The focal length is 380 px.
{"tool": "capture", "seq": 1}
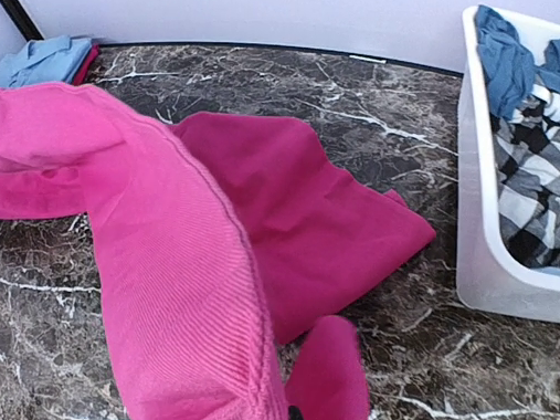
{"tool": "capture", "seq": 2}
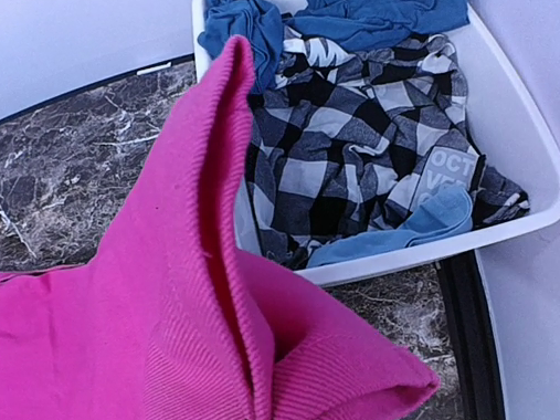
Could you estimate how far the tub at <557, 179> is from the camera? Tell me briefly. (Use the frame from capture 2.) It's 24.2 centimeters away.
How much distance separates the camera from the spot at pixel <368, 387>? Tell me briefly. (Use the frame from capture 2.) 8.8 centimeters or so.
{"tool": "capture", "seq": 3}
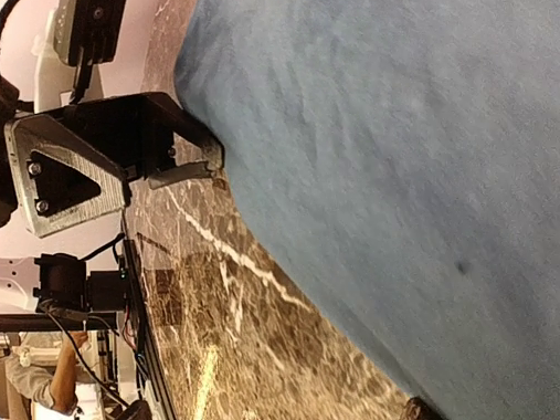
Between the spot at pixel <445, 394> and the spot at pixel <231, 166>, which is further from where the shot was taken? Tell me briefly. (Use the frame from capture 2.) It's the spot at pixel <445, 394>.
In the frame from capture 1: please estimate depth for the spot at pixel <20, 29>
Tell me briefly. It's roughly 71.4 centimeters from the lens.
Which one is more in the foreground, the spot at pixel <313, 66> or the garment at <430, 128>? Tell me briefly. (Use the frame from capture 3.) That would be the garment at <430, 128>.
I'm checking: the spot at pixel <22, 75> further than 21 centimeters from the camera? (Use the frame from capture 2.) Yep
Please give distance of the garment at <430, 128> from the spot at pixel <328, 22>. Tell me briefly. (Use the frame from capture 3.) Best guess: 5.3 centimeters.
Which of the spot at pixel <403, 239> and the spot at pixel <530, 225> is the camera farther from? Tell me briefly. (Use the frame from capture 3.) My answer is the spot at pixel <403, 239>.
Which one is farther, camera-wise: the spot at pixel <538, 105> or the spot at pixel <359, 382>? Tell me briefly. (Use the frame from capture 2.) That would be the spot at pixel <538, 105>.
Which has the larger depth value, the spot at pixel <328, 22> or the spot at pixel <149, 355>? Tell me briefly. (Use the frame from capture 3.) The spot at pixel <149, 355> is further.
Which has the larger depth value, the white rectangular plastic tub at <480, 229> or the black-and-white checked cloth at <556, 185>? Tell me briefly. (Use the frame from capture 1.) Probably the black-and-white checked cloth.
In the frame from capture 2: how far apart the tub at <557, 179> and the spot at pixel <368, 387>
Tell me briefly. The distance is about 25.9 centimeters.
